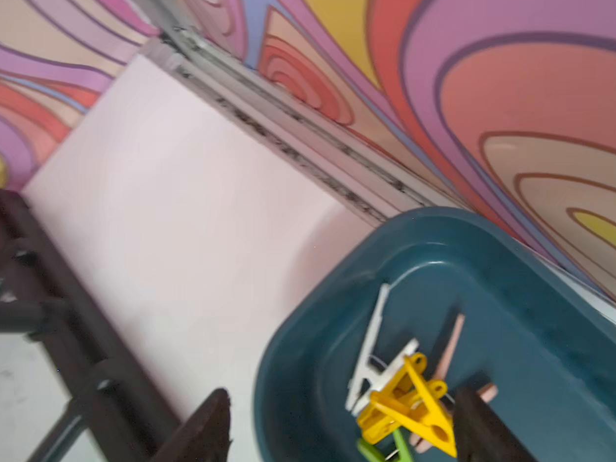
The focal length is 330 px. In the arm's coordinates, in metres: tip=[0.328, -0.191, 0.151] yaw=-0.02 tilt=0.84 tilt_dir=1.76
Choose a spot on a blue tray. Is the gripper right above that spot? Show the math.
Blue tray: at (604, 382)
Spot straight below the gripper: (397, 376)
Error right in the image ~ 0.111 m
Error up in the image ~ 0.000 m
Image right, in the arm's axes = (cos(yaw), sin(yaw)) = (cos(-0.02), sin(-0.02)) = (1.000, -0.020)
Image up, in the arm's axes = (-sin(yaw), cos(yaw)) = (0.020, 1.000)
Move = error right * image right + error up * image up = 0.111 * (1.000, -0.020) + 0.000 * (0.020, 1.000) = (0.111, -0.002) m
New position = tip + move = (0.328, -0.191) + (0.111, -0.002) = (0.439, -0.193) m
Distance to move = sqrt(0.111**2 + (-0.002)**2) = 0.111 m
Lined up (within 0.02 m)? 0.111 >= 0.02, so no
